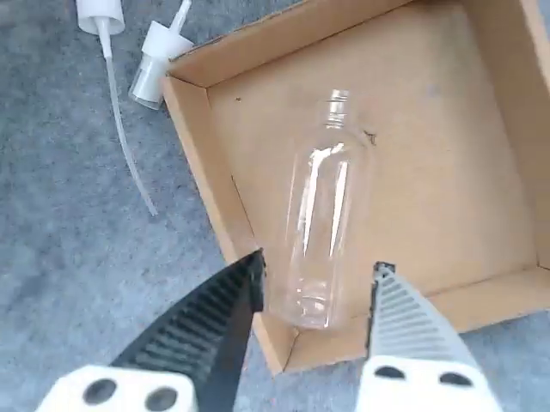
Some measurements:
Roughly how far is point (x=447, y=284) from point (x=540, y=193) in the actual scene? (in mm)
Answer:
~63 millimetres
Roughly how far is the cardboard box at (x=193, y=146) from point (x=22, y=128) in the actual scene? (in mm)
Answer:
~125 millimetres
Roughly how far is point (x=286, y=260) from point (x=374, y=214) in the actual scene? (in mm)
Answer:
~54 millimetres
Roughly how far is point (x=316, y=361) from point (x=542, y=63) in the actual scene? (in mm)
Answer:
~163 millimetres
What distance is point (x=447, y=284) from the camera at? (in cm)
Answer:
I'd estimate 20.5 centimetres.
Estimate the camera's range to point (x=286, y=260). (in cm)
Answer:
I'd estimate 21.5 centimetres.
